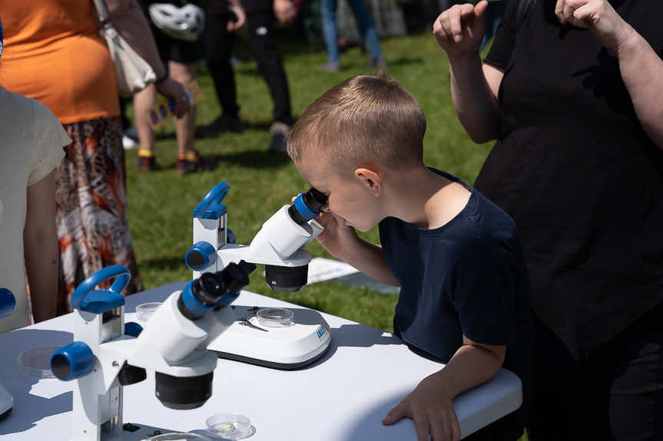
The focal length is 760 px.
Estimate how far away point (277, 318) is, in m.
1.563
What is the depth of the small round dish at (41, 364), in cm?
145.9
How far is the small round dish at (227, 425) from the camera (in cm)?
122.8
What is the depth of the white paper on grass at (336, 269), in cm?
407.8
